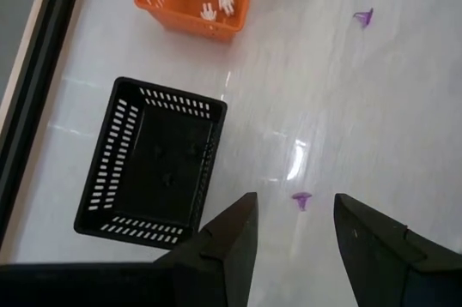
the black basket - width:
111 millimetres
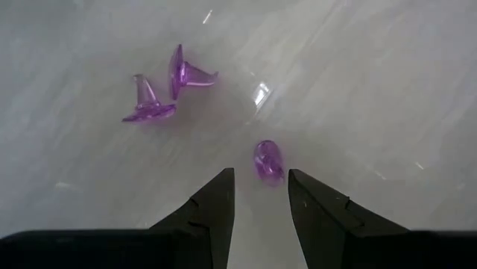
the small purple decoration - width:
15 millimetres
